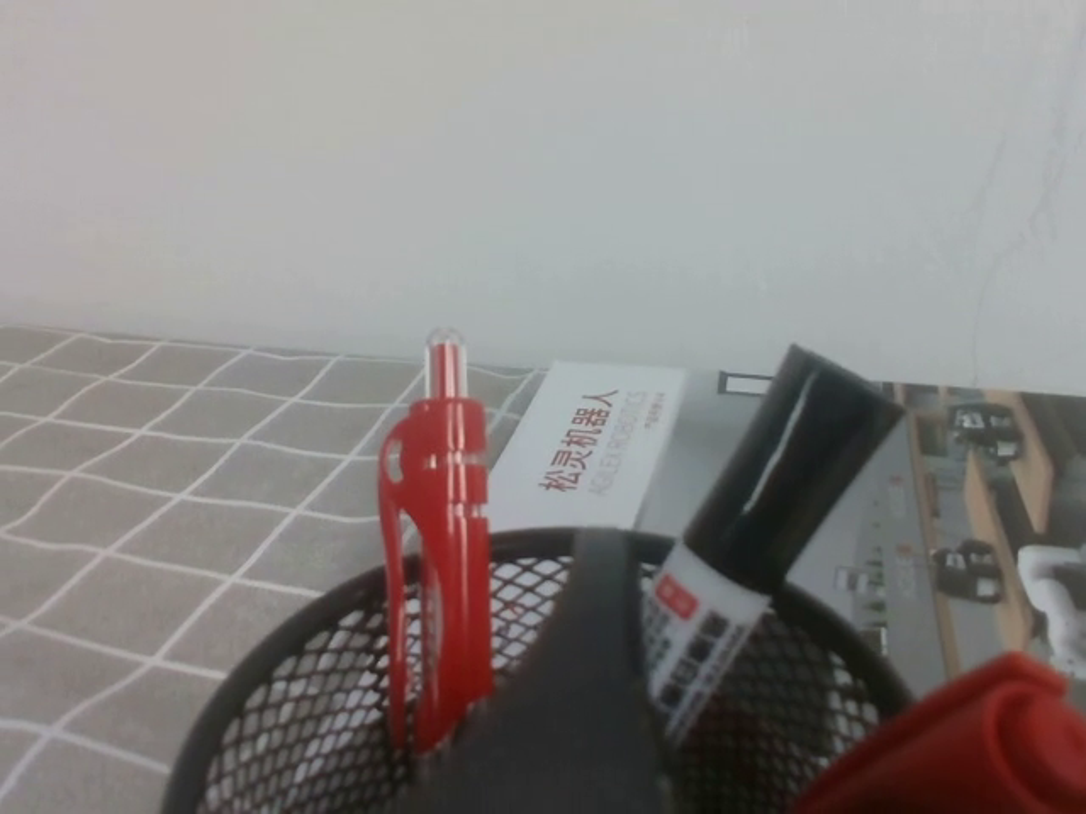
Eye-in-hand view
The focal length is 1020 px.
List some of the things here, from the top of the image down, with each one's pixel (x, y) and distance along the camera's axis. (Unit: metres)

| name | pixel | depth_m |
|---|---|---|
| black and white marker | [818, 423] | 0.131 |
| red pen | [433, 465] | 0.152 |
| black mesh pen holder | [299, 726] | 0.147 |
| red plastic object | [1002, 736] | 0.083 |

